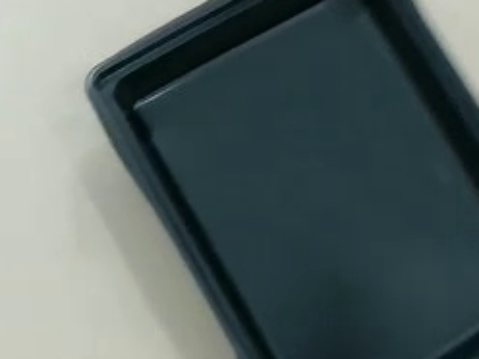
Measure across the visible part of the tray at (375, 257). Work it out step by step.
Actual size ≈ 13.2 cm
Opposite edges: (197, 278), (478, 112)
Apparent size = √((478 − 197)² + (278 − 112)²) = 326 px
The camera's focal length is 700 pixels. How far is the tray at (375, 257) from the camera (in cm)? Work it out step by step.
Depth = focal length × actual size / apparent size = 700 × 13.2 / 326 = 28.3 cm
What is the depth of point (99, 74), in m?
0.279
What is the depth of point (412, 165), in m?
0.303
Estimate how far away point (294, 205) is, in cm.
29.9
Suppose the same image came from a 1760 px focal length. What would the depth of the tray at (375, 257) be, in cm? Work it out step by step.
Depth = focal length × actual size / apparent size = 1760 × 13.2 / 326 = 71.3 cm
